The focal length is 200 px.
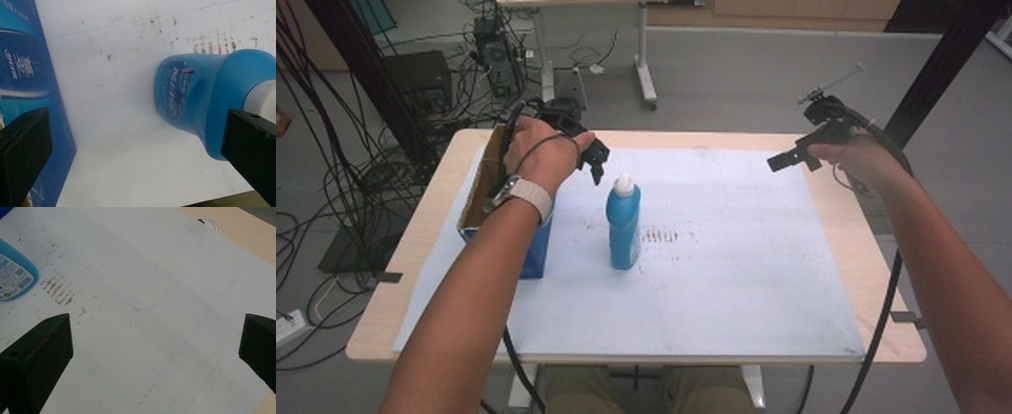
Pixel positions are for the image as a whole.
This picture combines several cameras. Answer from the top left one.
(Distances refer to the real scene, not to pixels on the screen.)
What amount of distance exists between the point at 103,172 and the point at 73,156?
6.4 centimetres

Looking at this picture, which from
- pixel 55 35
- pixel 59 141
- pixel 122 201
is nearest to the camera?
pixel 59 141

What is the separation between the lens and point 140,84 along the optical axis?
0.286 meters

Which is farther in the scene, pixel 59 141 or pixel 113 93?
pixel 113 93

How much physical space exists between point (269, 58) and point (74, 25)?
0.221m

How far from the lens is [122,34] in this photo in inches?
10.62

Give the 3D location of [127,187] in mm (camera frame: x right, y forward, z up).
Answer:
(-18, 312, -132)

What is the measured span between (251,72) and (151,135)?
0.195m

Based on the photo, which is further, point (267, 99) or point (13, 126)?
point (267, 99)

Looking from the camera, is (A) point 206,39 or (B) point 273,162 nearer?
(B) point 273,162

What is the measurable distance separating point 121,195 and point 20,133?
280mm

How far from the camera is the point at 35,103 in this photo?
164 millimetres

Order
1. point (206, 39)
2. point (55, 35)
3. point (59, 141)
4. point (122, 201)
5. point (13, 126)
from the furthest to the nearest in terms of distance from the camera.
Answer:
point (122, 201) → point (206, 39) → point (55, 35) → point (59, 141) → point (13, 126)

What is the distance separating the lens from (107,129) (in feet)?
0.949

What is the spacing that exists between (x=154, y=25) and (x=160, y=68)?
0.059m

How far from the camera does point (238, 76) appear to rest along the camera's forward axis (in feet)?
0.421

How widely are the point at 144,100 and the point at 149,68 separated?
48 mm

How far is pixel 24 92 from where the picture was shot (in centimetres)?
14.8

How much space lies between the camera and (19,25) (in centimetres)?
16.6

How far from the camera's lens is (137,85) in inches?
11.24

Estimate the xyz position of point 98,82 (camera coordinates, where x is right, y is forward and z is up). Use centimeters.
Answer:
(-5.6, 27.5, 3.0)

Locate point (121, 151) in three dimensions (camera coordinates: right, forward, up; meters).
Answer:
(-0.025, 0.299, -0.073)

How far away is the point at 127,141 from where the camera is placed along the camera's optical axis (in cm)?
29.8
